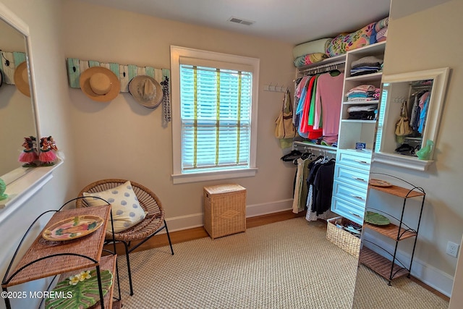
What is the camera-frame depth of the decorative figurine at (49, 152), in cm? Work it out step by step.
Edges: (49, 136), (48, 165)
Actual span parallel to the image plane ≈ 17.9 cm
Apparent span = √((49 − 48)² + (165 − 136)²) = 29 px
Focal length ≈ 220 px
Distance = focal length × actual span ÷ apparent span = 220 × 17.9 ÷ 29 = 135.8 cm
